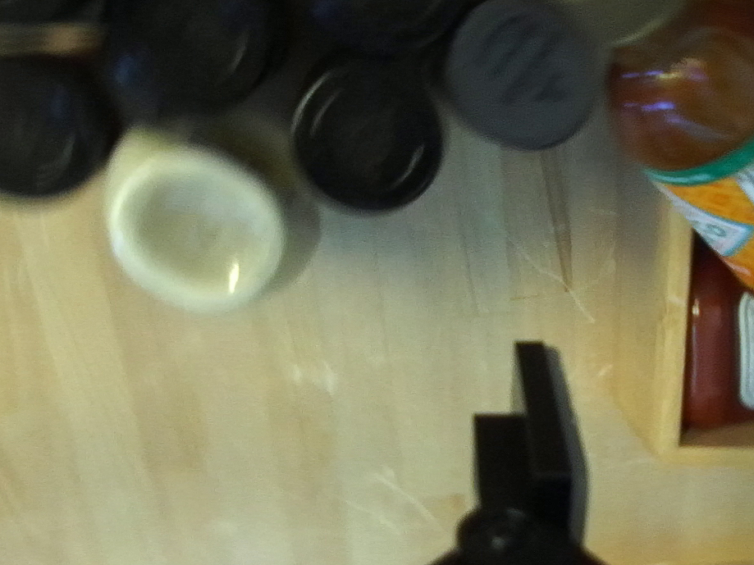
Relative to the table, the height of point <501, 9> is 4.4 inches.
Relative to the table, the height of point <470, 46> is 4.4 inches.
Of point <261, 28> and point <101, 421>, point <101, 421> is lower.
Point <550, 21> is 4.4 inches above the table.
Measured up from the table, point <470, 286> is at 0.0 inches.
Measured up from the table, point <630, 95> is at 4.6 inches.
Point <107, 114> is 4.1 inches above the table.
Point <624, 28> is 5.1 inches above the table.
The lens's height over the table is 14.1 inches.
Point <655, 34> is 5.1 inches above the table.
